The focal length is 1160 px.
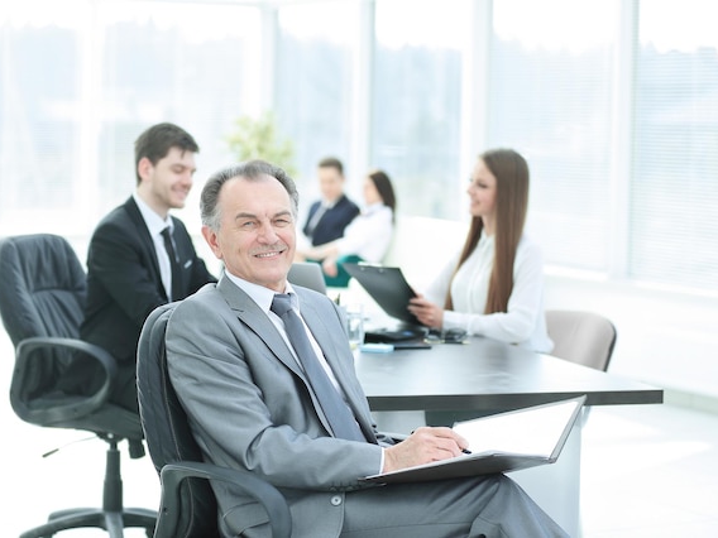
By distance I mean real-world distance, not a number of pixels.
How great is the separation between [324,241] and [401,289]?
18.4 ft

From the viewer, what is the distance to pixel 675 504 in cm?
509

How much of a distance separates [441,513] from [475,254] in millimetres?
2461

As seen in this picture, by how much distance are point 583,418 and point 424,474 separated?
1.53 metres

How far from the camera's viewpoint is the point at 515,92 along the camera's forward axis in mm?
8956

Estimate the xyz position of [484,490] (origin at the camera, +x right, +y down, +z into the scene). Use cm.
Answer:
(28, 49, 257)

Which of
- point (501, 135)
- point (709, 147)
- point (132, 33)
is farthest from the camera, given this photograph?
point (132, 33)

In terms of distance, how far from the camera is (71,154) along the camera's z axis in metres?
11.3

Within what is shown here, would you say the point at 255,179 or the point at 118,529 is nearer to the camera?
the point at 255,179

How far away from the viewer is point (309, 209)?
1071 centimetres

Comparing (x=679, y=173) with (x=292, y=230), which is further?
(x=679, y=173)

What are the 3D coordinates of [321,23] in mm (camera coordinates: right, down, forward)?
(-367, -2417, 11427)

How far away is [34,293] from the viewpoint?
4.33 m

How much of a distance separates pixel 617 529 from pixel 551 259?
4.12 metres

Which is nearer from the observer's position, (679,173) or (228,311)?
(228,311)

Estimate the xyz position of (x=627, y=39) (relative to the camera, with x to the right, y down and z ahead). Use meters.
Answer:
(1.79, -1.53, 7.75)

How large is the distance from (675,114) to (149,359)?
18.3 ft

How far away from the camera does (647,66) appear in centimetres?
767

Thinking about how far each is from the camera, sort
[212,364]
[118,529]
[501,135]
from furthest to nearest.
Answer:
[501,135]
[118,529]
[212,364]

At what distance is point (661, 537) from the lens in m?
4.60

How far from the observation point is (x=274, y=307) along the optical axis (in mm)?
2795

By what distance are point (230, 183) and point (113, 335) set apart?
1.57m

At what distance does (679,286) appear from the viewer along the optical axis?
7.49m
